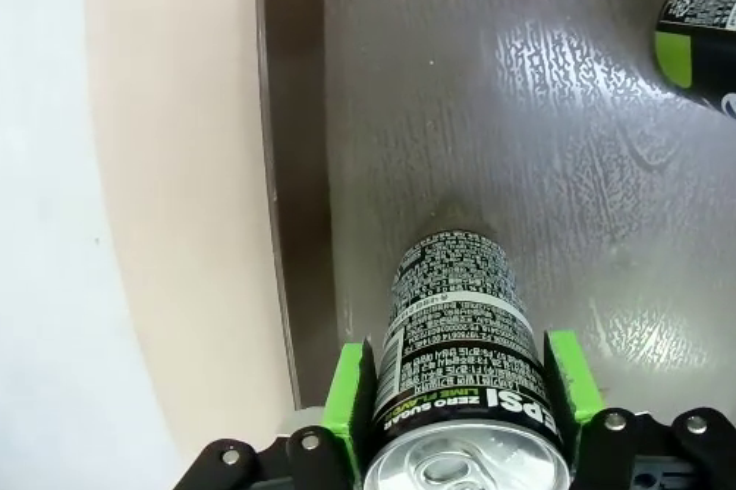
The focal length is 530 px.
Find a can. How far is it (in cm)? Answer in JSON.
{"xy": [466, 468], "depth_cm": 10.6}
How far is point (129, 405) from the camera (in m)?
0.262
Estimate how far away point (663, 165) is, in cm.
21.1
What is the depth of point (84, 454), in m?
0.286
